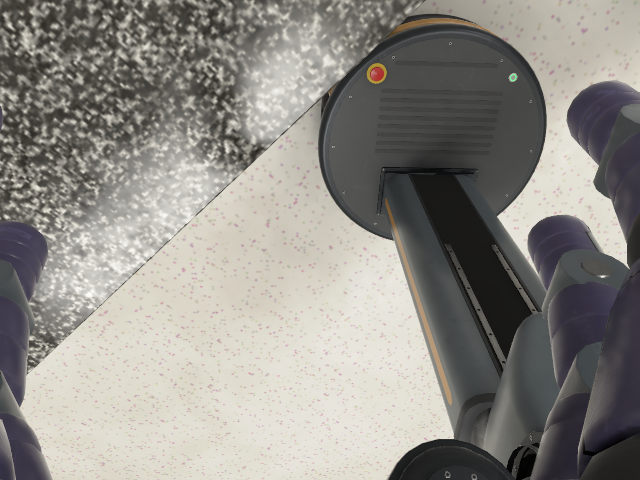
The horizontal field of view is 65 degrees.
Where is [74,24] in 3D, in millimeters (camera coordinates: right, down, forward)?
(-251, -220, 514)

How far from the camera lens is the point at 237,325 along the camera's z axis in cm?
192.8

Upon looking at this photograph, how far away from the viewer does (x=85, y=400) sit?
211.1 centimetres

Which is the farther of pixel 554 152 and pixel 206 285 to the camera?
pixel 206 285

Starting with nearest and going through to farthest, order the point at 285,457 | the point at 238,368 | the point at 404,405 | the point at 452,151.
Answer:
the point at 452,151 → the point at 238,368 → the point at 404,405 → the point at 285,457

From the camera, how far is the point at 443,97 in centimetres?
123.2

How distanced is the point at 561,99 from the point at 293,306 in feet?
3.706

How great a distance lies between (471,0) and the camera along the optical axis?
136.0 centimetres

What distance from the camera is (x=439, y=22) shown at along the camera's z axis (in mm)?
1219

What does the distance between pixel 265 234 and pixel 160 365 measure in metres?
0.756

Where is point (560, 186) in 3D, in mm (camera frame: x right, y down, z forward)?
(796, -177, 1665)

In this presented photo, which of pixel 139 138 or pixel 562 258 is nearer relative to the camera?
pixel 562 258

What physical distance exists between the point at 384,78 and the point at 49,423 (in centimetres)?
202.5

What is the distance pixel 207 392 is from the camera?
6.932 ft

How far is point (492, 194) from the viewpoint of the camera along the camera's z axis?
4.519 ft

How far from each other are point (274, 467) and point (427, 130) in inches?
72.05

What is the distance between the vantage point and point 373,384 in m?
2.124

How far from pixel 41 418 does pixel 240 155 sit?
210.1 centimetres

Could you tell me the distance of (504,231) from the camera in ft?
3.543

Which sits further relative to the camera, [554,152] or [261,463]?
[261,463]

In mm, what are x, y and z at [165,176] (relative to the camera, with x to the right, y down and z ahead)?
(-186, -76, 605)

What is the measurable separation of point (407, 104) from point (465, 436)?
808 mm

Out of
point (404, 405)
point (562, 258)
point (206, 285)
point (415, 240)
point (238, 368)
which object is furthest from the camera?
point (404, 405)
